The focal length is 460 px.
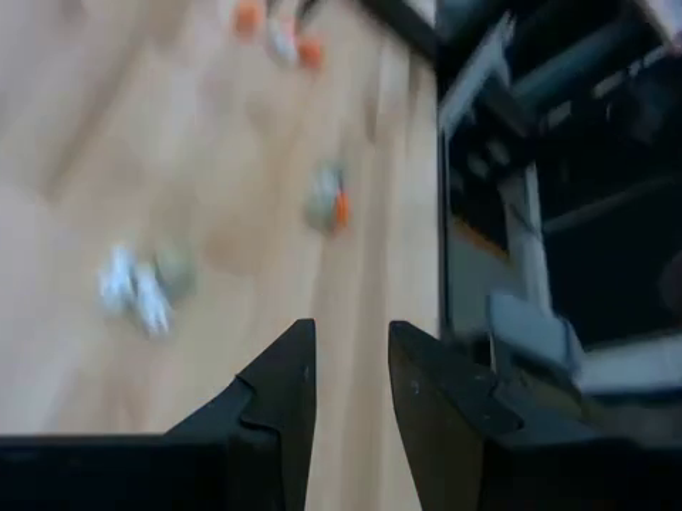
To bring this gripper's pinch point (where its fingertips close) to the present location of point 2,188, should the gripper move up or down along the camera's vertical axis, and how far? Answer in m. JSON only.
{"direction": "up", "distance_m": 0.056}

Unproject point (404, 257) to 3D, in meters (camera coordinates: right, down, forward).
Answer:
(0.058, 0.002, 0.433)

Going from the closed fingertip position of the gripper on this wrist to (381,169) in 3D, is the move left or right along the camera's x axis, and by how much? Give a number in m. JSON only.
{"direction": "right", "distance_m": 0.036}

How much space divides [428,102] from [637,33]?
1.975m

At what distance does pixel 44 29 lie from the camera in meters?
0.280

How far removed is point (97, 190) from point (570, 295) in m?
2.505

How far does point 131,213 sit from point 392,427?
23.7 centimetres

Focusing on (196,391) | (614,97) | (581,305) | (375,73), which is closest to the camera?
(196,391)

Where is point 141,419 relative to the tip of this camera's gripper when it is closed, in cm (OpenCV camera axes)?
(-10.7, 6.5, 12.2)

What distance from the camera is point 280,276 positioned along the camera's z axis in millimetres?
329

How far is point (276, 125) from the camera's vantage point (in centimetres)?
38.8

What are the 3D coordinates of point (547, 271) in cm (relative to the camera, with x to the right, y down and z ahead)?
(111.0, 8.8, 254.6)

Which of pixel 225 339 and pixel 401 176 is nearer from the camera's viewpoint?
pixel 225 339

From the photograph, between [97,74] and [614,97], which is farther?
[614,97]

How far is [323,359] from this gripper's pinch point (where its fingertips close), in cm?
22.3

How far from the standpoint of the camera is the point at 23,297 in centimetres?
21.7

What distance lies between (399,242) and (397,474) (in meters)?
0.202

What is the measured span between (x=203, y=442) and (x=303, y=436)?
4.6 centimetres

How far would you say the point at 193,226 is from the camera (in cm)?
29.8

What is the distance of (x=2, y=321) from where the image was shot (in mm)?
208

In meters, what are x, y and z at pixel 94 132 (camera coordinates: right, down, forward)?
(-0.153, -0.076, 0.276)

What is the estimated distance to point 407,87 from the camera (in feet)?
1.867

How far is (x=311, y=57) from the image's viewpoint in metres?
0.449

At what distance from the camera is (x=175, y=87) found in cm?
33.2

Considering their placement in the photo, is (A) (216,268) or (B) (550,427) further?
(A) (216,268)

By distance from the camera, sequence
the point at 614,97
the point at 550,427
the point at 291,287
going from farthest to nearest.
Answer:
the point at 614,97 > the point at 291,287 > the point at 550,427

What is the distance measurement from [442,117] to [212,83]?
0.326m
